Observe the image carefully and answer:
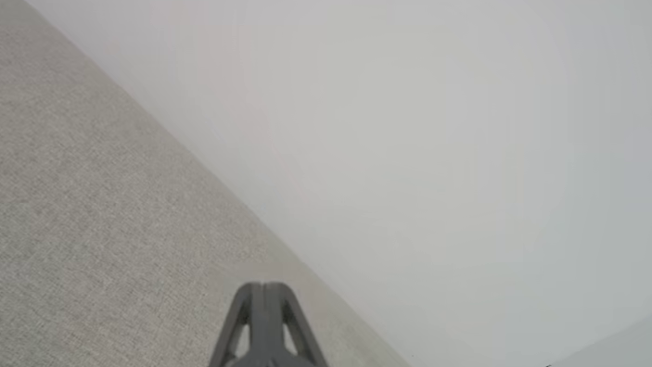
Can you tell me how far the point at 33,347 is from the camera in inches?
7.10

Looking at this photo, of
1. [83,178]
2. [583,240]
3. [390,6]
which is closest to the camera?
[83,178]

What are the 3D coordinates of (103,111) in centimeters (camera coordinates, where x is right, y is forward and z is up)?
(-17.5, 34.8, 5.8)

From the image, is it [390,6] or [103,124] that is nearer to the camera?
[103,124]

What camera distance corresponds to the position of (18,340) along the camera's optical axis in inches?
6.98

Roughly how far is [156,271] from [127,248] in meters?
0.02

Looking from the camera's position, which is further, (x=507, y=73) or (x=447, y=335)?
(x=447, y=335)

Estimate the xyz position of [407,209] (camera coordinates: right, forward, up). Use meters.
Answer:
(0.116, 0.683, -0.039)

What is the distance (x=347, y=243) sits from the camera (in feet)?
2.33

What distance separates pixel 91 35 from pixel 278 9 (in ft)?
0.76

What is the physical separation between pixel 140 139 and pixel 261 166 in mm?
286

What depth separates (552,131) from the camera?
0.63 meters

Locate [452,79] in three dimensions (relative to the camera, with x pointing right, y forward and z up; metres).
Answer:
(0.151, 0.592, 0.126)

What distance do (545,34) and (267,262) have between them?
426 millimetres

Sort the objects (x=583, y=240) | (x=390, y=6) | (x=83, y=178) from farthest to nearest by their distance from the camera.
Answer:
(x=583, y=240) → (x=390, y=6) → (x=83, y=178)

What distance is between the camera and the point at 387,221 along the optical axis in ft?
2.28

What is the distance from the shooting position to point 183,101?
592mm

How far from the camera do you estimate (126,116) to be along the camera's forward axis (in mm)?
372

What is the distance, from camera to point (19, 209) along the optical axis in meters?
0.22

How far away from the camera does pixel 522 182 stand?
66.4 centimetres

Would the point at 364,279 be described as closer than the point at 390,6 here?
No
